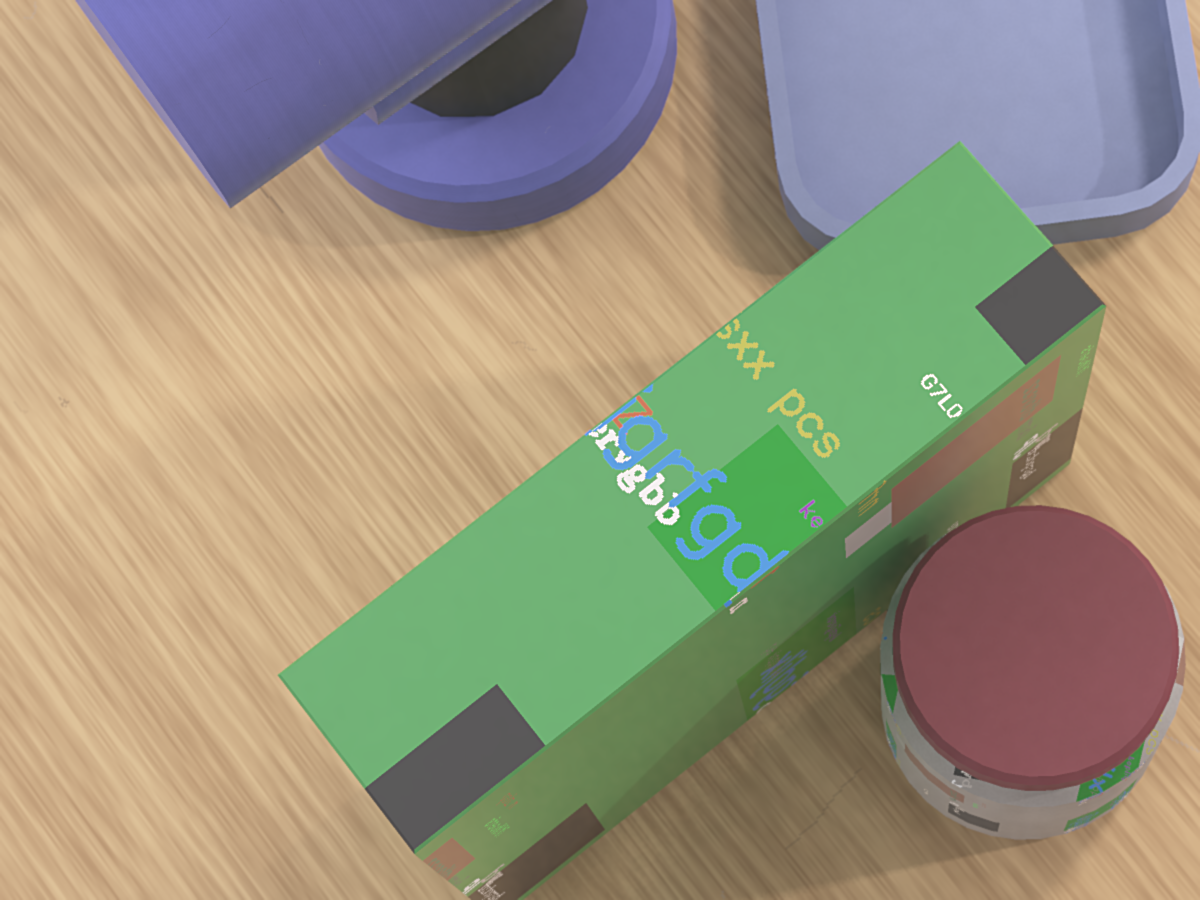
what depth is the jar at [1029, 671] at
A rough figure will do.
~80 centimetres
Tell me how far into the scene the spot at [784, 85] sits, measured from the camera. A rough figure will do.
~93 centimetres
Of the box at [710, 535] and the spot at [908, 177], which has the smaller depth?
the box at [710, 535]
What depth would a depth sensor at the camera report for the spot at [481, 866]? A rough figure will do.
~81 centimetres
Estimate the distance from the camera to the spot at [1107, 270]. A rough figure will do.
~93 centimetres
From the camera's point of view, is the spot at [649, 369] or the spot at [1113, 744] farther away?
the spot at [649, 369]
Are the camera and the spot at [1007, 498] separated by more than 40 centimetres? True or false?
true
